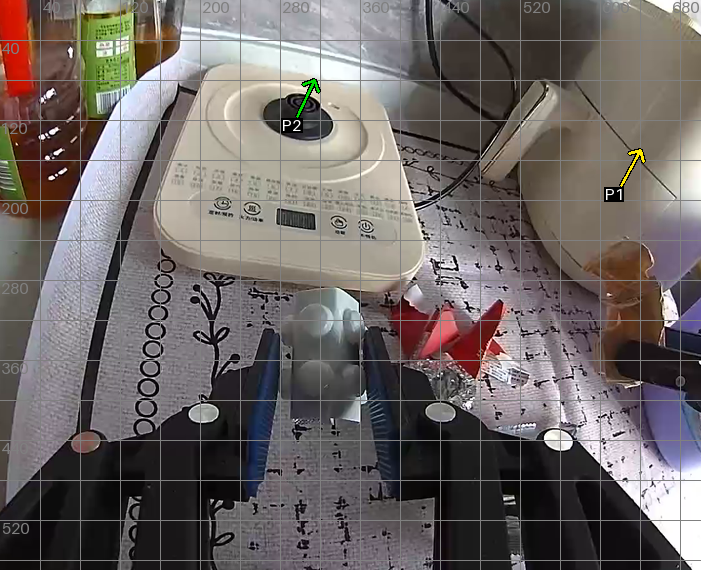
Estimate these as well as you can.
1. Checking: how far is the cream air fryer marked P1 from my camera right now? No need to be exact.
About 23 centimeters from the camera.
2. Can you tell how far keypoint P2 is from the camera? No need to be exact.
33 centimeters from the camera.
